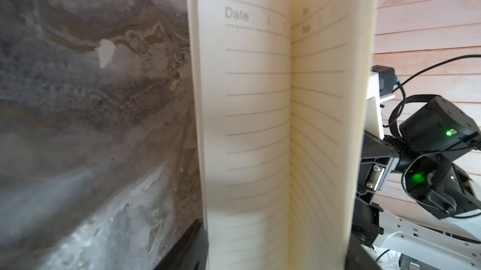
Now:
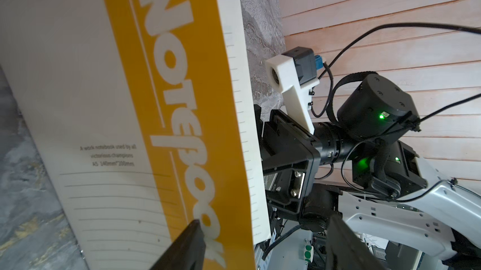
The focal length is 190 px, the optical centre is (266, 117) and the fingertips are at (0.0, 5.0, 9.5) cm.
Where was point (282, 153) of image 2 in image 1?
[368, 147]
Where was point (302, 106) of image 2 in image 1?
[378, 114]
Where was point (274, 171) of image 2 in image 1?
[360, 161]
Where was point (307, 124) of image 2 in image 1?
[379, 130]
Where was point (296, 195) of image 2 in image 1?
[372, 187]
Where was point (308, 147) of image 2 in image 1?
[386, 147]
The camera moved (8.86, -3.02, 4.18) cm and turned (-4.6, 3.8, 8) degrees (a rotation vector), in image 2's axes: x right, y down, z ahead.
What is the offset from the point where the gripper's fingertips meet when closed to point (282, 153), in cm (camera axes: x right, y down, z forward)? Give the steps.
Match in image 1: (368, 147)
Lens distortion: small
With the camera's turn undone = (368, 147) rotated by (4.6, -3.8, -8) degrees = (354, 118)
Parallax in x = 354 − 282 = 72 px
Pixels from centre = 354 − 266 = 88 px
Depth = (focal length × move right − pixels from centre × move ahead) / parallax = (190 × 8.86 − 88 × 4.18) / 72 = (1683.4 − 367.84) / 72 = 1315.56 / 72 = 18.3 cm
Right of the camera ≈ 1.5 cm
Down from the camera ≈ 3.3 cm
From the fingertips = (right, down, depth) − fingertips = (1.5, 3.3, 18.3) − (0.0, 5.0, 9.5) = (1.5, -1.7, 8.8) cm
Is that point where the fingertips would close? no
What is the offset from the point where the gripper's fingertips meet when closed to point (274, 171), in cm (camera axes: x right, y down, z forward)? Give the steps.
Match in image 1: (360, 161)
Lens distortion: small
With the camera's turn undone = (360, 161) rotated by (4.6, -3.8, -8) degrees = (348, 132)
Parallax in x = 348 − 274 = 74 px
Pixels from centre = 348 − 266 = 82 px
Depth = (focal length × move right − pixels from centre × move ahead) / parallax = (190 × 8.86 − 82 × 4.18) / 74 = (1683.4 − 342.76) / 74 = 1340.64 / 74 = 18.1 cm
Right of the camera ≈ 0.8 cm
Down from the camera ≈ 4.8 cm
From the fingertips = (right, down, depth) − fingertips = (0.8, 4.8, 18.1) − (0.0, 5.0, 9.5) = (0.8, -0.2, 8.6) cm
Is that point where the fingertips would close? no
